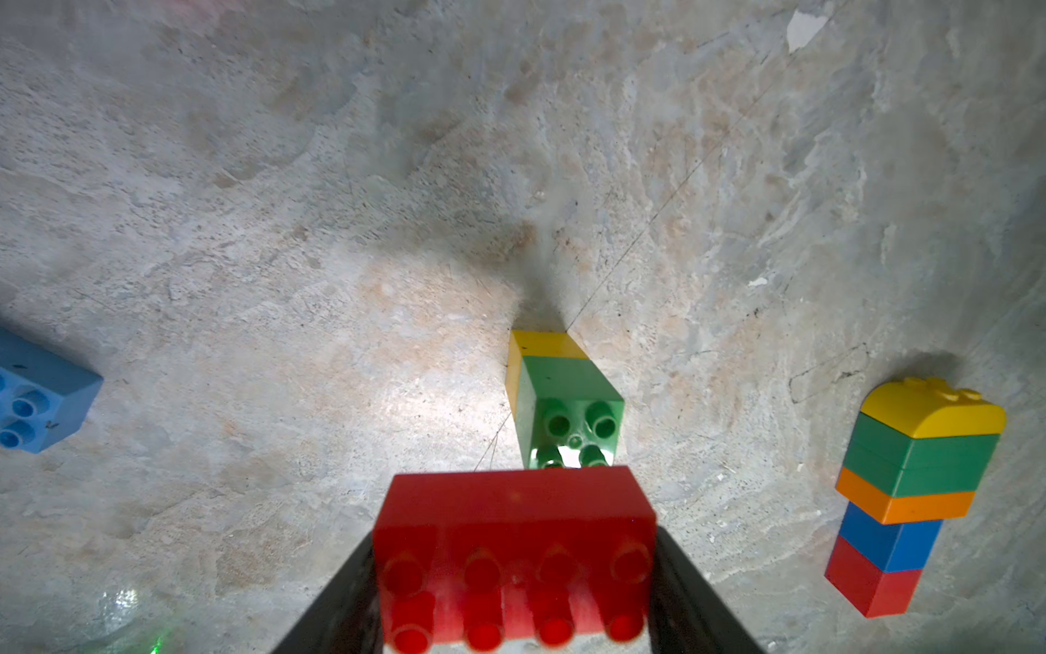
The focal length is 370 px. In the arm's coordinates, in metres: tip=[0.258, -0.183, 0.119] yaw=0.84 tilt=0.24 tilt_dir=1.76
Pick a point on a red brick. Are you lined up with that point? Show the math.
Red brick: pixel (511, 503)
Spot straight below the gripper: (516, 542)
Gap right in the picture ≈ -0.002 m
Gap up in the picture ≈ 0.014 m
Picture right, in the arm's axes = (cos(yaw), sin(yaw)) = (cos(0.84), sin(0.84)) = (0.667, 0.745)
Picture up, in the arm's axes = (-sin(yaw), cos(yaw)) = (-0.745, 0.667)
Move = gap right * picture right + gap up * picture up = -0.002 * (0.667, 0.745) + 0.014 * (-0.745, 0.667) = (-0.012, 0.008) m
Goal = tip + move = (0.258, -0.183) + (-0.012, 0.008) = (0.246, -0.175) m
Distance to move = sqrt((-0.012)^2 + 0.008^2) = 0.014 m
Lined up (within 0.02 m)? 0.014 < 0.02, so yes
